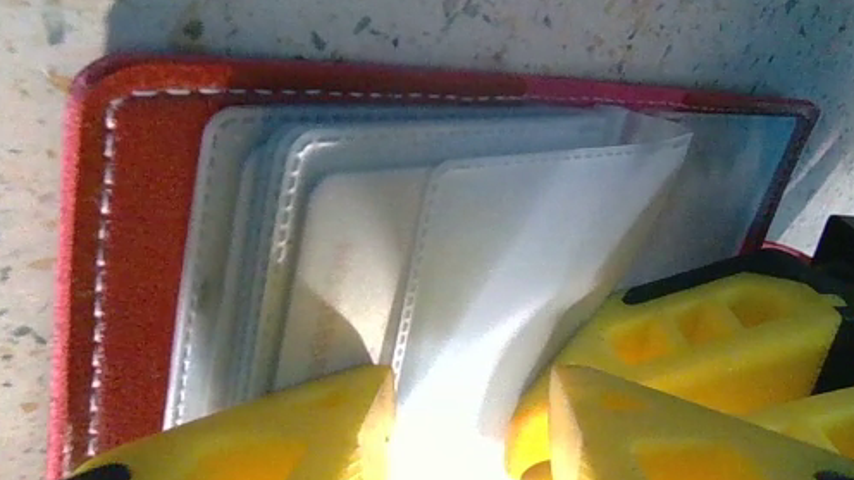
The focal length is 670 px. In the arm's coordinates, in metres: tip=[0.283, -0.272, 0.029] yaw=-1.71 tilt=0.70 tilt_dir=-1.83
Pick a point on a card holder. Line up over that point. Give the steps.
Card holder: at (133, 258)
Going straight down, the gripper lands at: (432, 363)
Offset right in the image ≈ -0.033 m
Offset up in the image ≈ 0.034 m
Image right, in the arm's axes = (cos(yaw), sin(yaw)) = (cos(-1.71), sin(-1.71)) = (-0.139, -0.990)
Image up, in the arm's axes = (-sin(yaw), cos(yaw)) = (0.990, -0.139)
Move = offset right * image right + offset up * image up = -0.033 * (-0.139, -0.990) + 0.034 * (0.990, -0.139) = (0.038, 0.028) m
Goal = tip + move = (0.283, -0.272) + (0.038, 0.028) = (0.321, -0.244) m
Distance to move = sqrt(0.038^2 + 0.028^2) = 0.047 m
Lined up already (within 0.02 m)? 0.047 >= 0.02, so no
